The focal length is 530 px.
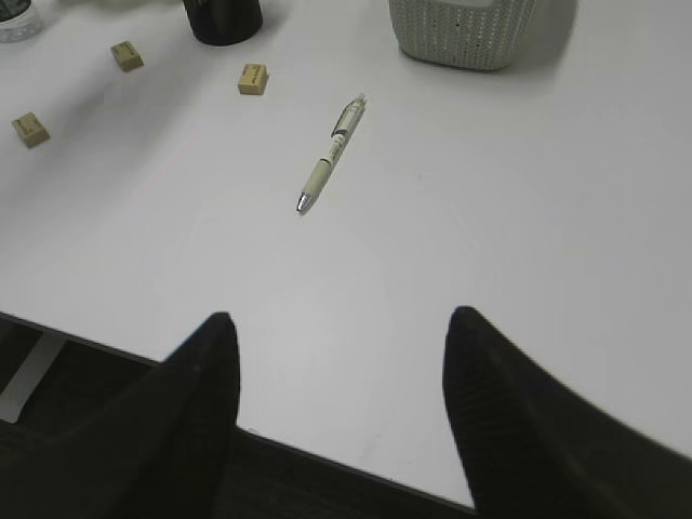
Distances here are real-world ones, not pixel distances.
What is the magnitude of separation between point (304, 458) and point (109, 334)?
0.158 metres

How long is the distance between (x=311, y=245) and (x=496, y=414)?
0.317 m

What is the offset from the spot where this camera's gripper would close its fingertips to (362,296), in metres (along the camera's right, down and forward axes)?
(0.011, 0.015, 0.251)

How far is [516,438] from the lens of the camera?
79mm

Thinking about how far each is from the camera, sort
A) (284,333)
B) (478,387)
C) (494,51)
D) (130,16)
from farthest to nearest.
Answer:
(130,16)
(494,51)
(284,333)
(478,387)

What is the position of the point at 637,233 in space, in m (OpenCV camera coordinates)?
(0.210, -0.005, 0.388)

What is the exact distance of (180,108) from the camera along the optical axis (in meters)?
0.503

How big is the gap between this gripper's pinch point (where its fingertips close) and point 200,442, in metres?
0.038

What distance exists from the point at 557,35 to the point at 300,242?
34.0 cm

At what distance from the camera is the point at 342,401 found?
33.1 centimetres

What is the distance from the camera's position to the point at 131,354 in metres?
0.361

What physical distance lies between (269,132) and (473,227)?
0.201 metres

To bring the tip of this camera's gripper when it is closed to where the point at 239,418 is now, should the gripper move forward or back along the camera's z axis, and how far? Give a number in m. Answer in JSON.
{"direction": "forward", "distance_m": 0.209}

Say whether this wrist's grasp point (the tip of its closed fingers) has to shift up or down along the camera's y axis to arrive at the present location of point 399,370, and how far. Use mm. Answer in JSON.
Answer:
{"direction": "down", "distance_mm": 58}

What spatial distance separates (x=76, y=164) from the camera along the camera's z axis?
18.47 inches

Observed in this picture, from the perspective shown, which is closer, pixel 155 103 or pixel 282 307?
pixel 282 307

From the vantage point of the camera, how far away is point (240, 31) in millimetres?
555

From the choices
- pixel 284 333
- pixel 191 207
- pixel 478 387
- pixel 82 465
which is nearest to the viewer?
pixel 82 465

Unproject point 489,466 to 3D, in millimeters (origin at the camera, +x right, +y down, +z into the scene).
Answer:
(25, 40, 93)

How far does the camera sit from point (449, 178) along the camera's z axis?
430mm

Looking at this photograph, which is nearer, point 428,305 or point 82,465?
point 82,465

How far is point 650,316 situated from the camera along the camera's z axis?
1.150ft

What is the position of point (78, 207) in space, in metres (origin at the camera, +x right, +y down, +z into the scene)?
(-0.222, -0.027, 0.440)

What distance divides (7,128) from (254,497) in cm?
71.1

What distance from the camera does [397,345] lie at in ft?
1.148

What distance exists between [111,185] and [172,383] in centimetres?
40.8
